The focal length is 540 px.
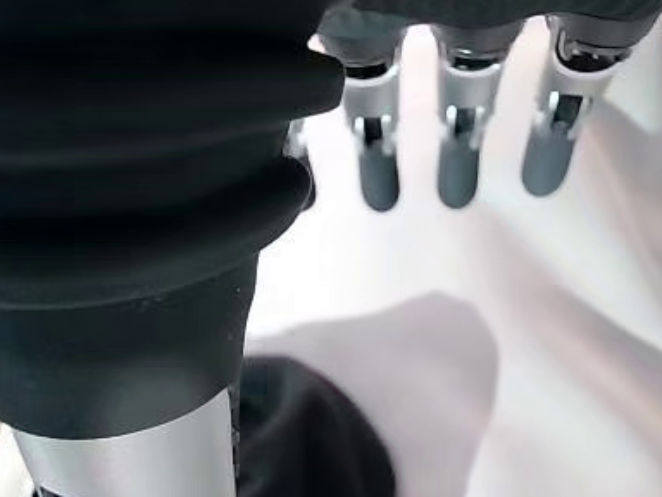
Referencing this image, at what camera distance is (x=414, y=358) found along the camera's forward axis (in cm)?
28.1

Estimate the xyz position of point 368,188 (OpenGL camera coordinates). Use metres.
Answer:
(0.012, 0.018, -0.167)

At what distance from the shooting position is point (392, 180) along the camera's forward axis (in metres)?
0.166

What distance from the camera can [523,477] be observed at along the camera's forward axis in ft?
0.774

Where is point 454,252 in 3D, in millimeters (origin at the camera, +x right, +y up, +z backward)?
(68, -2, -292)

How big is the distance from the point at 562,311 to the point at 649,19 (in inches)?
7.47

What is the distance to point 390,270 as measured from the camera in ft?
1.021

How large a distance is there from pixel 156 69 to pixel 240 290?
27 mm

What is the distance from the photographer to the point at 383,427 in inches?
11.00

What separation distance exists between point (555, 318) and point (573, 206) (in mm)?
64

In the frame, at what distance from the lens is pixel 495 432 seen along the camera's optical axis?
246mm

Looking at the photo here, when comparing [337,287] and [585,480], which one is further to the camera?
[337,287]

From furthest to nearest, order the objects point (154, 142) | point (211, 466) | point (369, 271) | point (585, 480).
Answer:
1. point (369, 271)
2. point (585, 480)
3. point (211, 466)
4. point (154, 142)

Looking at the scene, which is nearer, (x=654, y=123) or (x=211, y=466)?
(x=211, y=466)

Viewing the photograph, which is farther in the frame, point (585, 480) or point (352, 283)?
point (352, 283)

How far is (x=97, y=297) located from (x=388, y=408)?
246 millimetres

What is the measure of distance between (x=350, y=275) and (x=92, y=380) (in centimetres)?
27.1

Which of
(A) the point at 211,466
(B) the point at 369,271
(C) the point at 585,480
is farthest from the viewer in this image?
(B) the point at 369,271

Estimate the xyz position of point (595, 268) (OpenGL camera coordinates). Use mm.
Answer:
(141, -10, -279)

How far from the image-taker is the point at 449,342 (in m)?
0.274

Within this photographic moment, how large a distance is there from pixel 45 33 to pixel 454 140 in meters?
0.121

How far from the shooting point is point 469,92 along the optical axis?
141mm

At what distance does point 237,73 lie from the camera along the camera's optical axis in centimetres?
5.7
